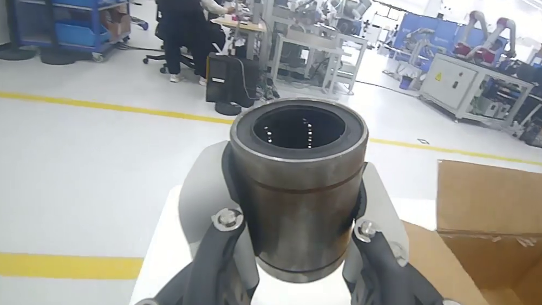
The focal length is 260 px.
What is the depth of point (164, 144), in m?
1.803
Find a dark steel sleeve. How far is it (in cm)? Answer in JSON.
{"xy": [299, 189], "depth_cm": 8.8}
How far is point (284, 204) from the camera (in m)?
0.092
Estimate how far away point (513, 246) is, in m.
0.472
